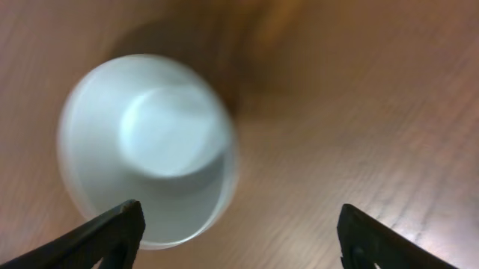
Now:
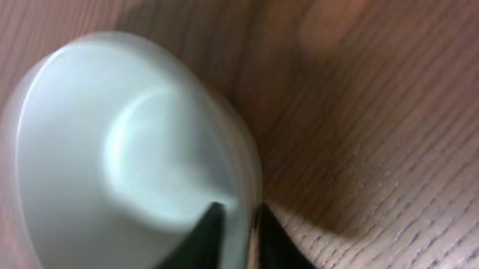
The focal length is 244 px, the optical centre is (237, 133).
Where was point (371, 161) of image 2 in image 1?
[283, 123]
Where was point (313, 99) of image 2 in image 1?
[250, 91]
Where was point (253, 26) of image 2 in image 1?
[211, 46]
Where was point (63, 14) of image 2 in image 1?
[56, 31]
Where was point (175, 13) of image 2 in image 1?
[156, 36]
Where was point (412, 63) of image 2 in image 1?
[299, 69]
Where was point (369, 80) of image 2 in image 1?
[279, 78]
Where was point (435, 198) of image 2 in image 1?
[315, 140]
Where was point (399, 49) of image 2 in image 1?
[292, 61]
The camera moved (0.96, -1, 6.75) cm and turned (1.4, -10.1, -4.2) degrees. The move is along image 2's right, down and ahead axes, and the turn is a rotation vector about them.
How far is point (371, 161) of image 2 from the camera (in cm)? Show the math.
In image 1: (283, 123)
Lens distortion: small
Without the rotation = (283, 123) rotated by (-1.4, 10.1, 4.2) degrees = (330, 134)
Shift in x = 330 - 371 = -41 px
Pixels from centre = 330 - 237 = 93 px
Depth = (focal length * move right - pixels from centre * move ahead) / shift = (244 * 0.96 - 93 * 6.75) / (-41) = (234.24 - 627.75) / (-41) = -393.51 / (-41) = 9.6 cm
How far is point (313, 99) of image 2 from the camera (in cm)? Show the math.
In image 1: (250, 91)
Lens distortion: small
Without the rotation = (250, 91) rotated by (-1.4, 10.1, 4.2) degrees = (297, 99)
Shift in x = 297 - 313 = -16 px
Pixels from centre = 297 - 237 = 60 px
Depth = (focal length * move right - pixels from centre * move ahead) / shift = (244 * 0.96 - 60 * 6.75) / (-16) = (234.24 - 405) / (-16) = -170.76 / (-16) = 10.7 cm
